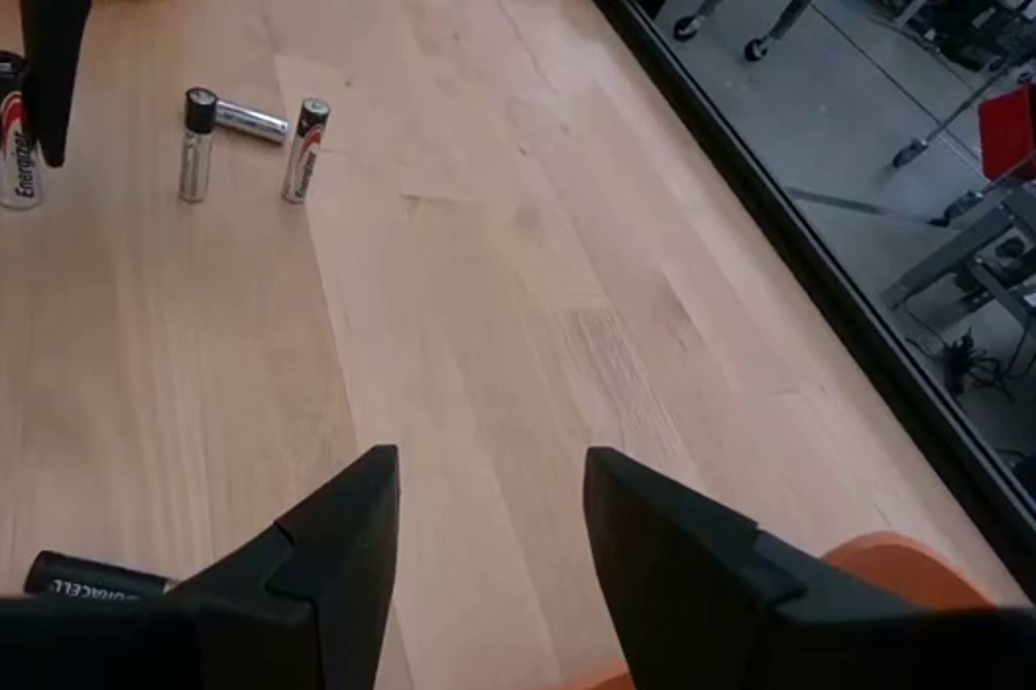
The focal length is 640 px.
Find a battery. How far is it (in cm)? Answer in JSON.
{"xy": [315, 115], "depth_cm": 22.3}
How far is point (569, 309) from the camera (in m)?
0.272
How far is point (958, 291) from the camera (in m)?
2.247
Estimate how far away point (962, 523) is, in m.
0.285
